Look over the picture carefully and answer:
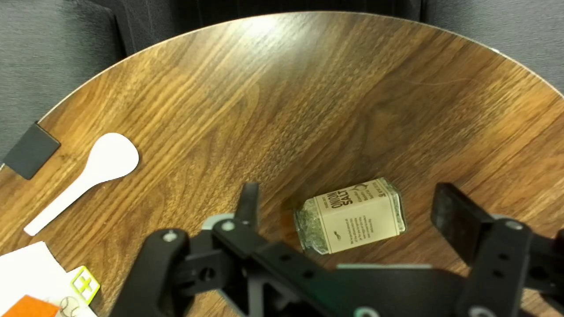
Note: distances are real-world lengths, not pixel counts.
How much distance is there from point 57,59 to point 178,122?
2.742 feet

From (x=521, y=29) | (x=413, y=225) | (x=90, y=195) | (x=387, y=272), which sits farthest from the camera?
(x=521, y=29)

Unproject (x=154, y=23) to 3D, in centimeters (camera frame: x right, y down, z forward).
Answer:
(-37.5, -39.2, 93.4)

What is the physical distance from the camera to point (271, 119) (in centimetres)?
29.1

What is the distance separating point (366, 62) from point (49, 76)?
3.152 ft

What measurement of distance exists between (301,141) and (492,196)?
0.20 meters

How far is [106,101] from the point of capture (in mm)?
281

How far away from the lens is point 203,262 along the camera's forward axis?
0.11 metres

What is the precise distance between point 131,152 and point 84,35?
800 millimetres

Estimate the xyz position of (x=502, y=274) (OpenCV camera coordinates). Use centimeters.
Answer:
(5.7, 3.0, 8.4)

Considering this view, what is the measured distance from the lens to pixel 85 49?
892 millimetres

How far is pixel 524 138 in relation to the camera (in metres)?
0.30

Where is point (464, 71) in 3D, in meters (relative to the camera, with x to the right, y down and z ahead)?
(0.158, -0.077, 0.284)

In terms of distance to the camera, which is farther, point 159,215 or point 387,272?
point 159,215

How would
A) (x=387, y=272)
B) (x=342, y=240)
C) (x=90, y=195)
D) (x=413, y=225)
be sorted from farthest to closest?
(x=413, y=225), (x=90, y=195), (x=342, y=240), (x=387, y=272)

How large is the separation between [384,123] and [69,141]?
11.23 inches

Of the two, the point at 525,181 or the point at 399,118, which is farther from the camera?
the point at 525,181

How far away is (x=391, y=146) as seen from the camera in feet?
0.99

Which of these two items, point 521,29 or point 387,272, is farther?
point 521,29

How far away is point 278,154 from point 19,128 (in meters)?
0.96

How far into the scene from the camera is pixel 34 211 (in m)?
0.31

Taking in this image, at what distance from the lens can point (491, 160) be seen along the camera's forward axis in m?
0.31

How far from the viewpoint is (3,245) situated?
322 mm
